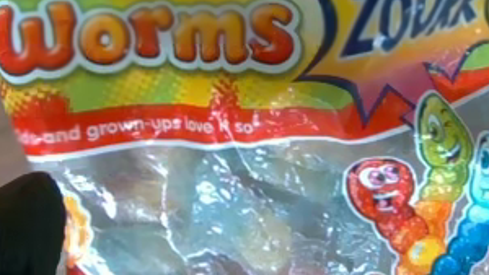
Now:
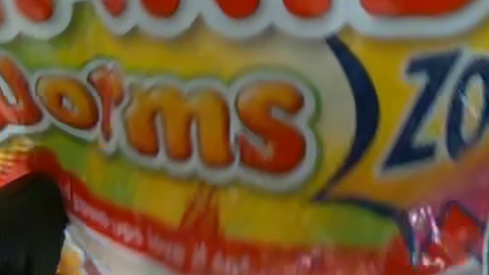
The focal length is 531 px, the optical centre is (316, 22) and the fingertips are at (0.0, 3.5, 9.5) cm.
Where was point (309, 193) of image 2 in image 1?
[295, 74]
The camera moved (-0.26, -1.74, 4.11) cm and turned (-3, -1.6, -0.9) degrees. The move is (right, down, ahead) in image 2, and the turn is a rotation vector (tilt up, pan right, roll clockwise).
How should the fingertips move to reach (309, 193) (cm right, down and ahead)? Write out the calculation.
In image 1: (295, 74)
Lens distortion: small
Without the rotation = (295, 74) rotated by (3, 1.6, 0.9) degrees = (309, 46)
Disparity in y = 46 - 193 = -147 px
Pixels from centre = 46 - 22 = 24 px
Depth = (focal length × move down - pixels from centre × move ahead) / disparity = (531 × (-1.74) - 24 × 4.11) / (-147) = (-923.94 - 98.64) / (-147) = -1022.58 / (-147) = 7.0 cm
Right of the camera = (x - centre x) × depth / focal length = (309 - 316) × 7.0 / 531 = -0.1 cm
Down from the camera = (y - centre y) × depth / focal length = (193 - 22) × 7.0 / 531 = 2.3 cm
Offset = (right, down, depth) - fingertips = (-0.1, 2.3, 7.0) - (0.0, 3.5, 9.5) = (-0.1, -1.2, -2.5) cm
Would closing now pinch that exact spot? no
